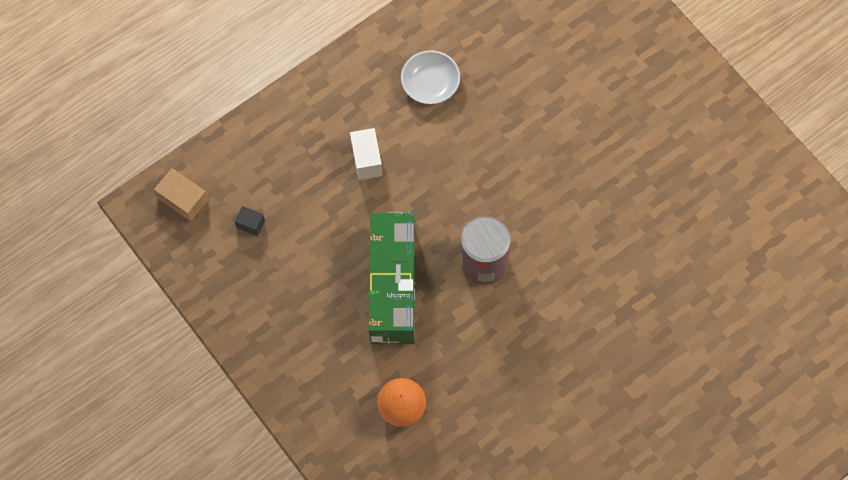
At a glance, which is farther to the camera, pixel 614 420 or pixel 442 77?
pixel 442 77

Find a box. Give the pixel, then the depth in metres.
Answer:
(392, 278), 2.741 metres

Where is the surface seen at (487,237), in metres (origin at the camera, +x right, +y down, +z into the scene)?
(0.095, -0.004, 2.717)

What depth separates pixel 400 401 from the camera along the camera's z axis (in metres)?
2.674

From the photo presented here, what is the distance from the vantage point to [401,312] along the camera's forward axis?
8.929ft

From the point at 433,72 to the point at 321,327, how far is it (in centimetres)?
46.6

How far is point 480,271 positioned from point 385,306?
15.5 centimetres

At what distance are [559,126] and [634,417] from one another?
0.492 m

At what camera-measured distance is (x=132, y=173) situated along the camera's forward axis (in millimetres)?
3808

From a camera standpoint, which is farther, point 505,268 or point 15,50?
point 15,50

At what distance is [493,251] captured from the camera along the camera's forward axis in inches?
106.65

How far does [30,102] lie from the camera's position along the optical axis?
3871 millimetres

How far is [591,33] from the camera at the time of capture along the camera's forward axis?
2.957m

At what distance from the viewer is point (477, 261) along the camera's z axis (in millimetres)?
2711

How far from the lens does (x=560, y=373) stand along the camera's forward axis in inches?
108.44

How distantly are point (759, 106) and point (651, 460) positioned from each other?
614 mm

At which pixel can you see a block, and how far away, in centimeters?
(249, 221), 281.9 centimeters

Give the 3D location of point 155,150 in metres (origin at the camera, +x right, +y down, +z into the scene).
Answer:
(-0.569, -0.190, 3.826)

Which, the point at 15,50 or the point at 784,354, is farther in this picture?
the point at 15,50
